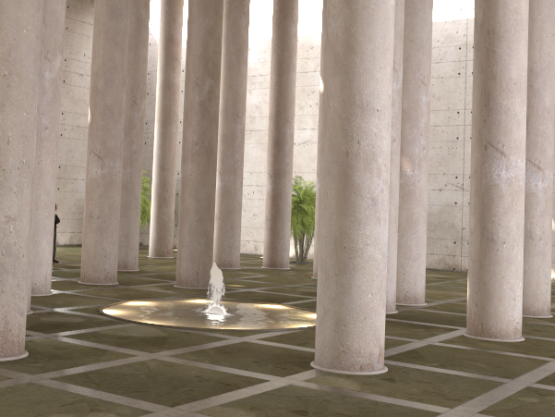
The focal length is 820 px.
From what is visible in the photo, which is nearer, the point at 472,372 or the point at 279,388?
the point at 279,388

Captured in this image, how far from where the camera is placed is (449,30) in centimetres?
2721

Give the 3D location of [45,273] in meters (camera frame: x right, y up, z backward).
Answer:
(-4.35, -1.22, -15.21)

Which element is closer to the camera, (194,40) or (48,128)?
(48,128)

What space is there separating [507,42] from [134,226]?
12.0 m

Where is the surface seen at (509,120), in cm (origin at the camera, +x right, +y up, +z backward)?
(345, 132, -1240)

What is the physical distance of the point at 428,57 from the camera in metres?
16.7

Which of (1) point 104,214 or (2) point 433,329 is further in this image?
(1) point 104,214

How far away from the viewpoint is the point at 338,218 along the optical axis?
939cm

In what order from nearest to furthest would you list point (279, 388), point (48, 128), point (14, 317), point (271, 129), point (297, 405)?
point (297, 405), point (279, 388), point (14, 317), point (48, 128), point (271, 129)

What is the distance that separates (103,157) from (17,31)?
344 inches

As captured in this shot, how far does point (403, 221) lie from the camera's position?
16.6 m

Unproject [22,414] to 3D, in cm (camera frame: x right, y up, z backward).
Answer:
(-213, -172, -682)

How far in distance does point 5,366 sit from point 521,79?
27.6 ft

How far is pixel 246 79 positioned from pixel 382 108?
15.0 m

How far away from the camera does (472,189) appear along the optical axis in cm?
1272

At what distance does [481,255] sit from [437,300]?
5.52 meters

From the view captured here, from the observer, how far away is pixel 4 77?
29.3 feet

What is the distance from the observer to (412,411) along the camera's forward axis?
770 cm

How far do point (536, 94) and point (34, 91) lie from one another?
393 inches

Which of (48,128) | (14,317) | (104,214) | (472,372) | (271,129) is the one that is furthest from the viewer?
(271,129)

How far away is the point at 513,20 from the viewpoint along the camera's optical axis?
12411mm

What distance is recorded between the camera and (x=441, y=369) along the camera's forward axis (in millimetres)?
9892
